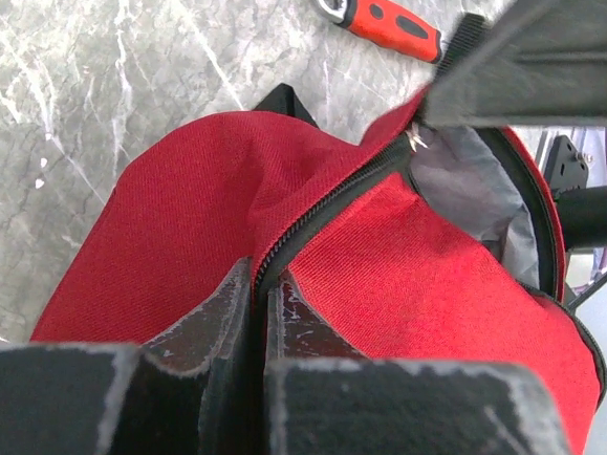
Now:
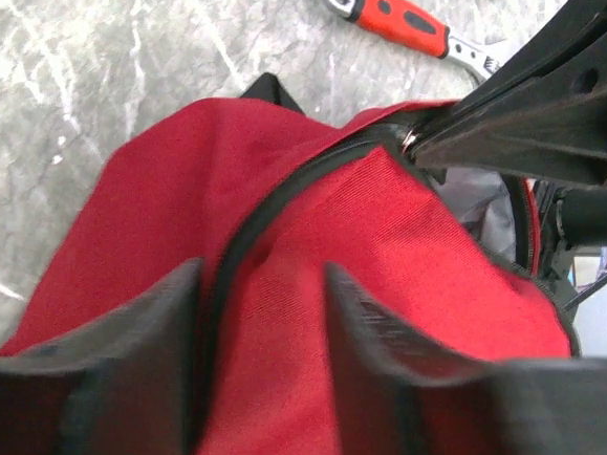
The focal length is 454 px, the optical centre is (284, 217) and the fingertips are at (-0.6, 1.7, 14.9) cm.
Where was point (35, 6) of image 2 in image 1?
[8, 16]
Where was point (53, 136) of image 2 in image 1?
[34, 158]
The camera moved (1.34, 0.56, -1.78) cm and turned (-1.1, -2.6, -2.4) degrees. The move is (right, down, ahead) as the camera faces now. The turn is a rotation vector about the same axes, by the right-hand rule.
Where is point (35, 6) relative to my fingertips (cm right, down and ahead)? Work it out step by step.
Match in image 1: (8, 16)
Lens distortion: small
Corrected for the turn = (8, 16) rotated by (1.1, 2.6, 2.4) degrees = (42, 0)
Parallax in x = 42 − 35 = 7 px, too small to triangulate
Depth by eye ≈ 24.0 cm
Right of the camera ≈ -13.3 cm
Down from the camera ≈ -11.3 cm
From the fingertips = (right, down, depth) − fingertips = (-13.3, -11.3, 24.0) − (-0.6, 1.7, 14.9) = (-12.7, -13.0, 9.1) cm
Between the fingers? no
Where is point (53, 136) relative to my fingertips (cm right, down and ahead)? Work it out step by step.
Match in image 1: (34, 158)
Lens distortion: small
Corrected for the turn = (34, 158) rotated by (1.1, 2.6, 2.4) degrees = (62, 141)
Parallax in x = 62 − 53 = 9 px, too small to triangulate
Depth by eye ≈ 24.2 cm
Right of the camera = (x − centre x) × depth ÷ focal length = (53 − 284) × 24.2 ÷ 454 = -12.3 cm
Down from the camera = (y − centre y) × depth ÷ focal length = (136 − 217) × 24.2 ÷ 454 = -4.3 cm
From the fingertips = (right, down, depth) − fingertips = (-12.3, -4.3, 24.2) − (-0.6, 1.7, 14.9) = (-11.7, -6.0, 9.3) cm
Between the fingers? no
